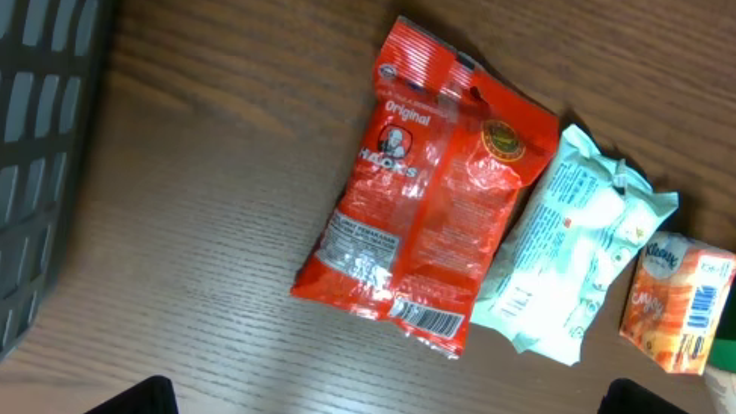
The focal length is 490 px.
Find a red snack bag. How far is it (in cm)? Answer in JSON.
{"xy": [460, 142], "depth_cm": 26.0}
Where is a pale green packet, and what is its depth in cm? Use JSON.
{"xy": [594, 216], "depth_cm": 28.4}
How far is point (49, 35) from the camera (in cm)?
18.6
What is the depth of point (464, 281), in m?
0.279
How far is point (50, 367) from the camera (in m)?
0.306
